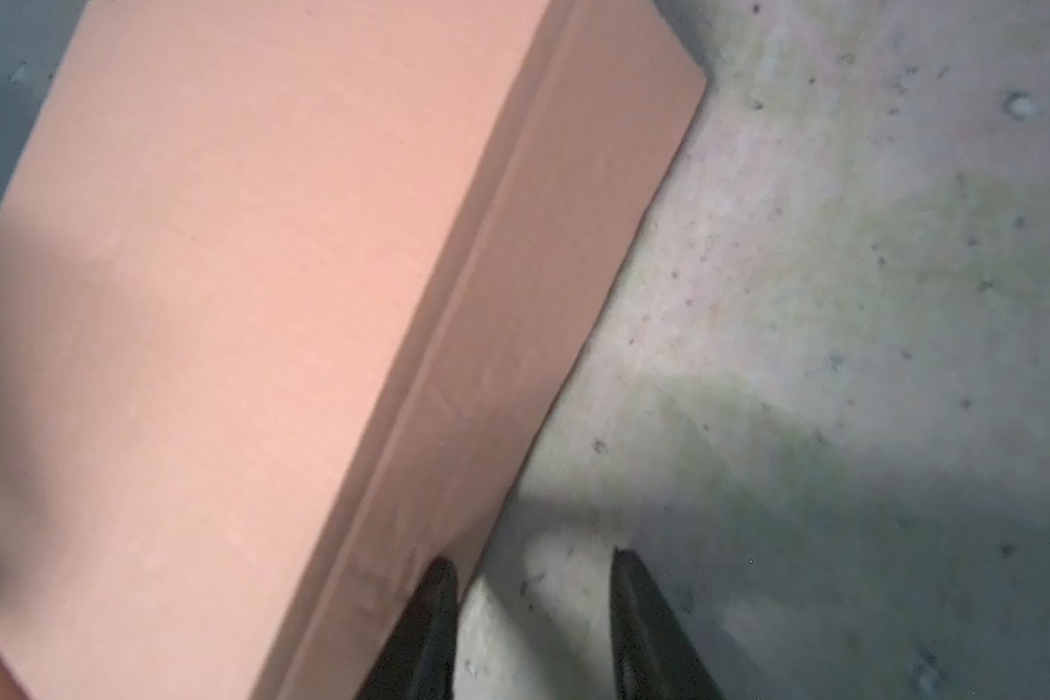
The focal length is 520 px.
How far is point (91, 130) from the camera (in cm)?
11.0
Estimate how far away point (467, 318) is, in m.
0.082
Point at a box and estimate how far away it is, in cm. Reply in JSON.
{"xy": [377, 89], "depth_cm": 8.4}
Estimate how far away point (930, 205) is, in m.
0.092
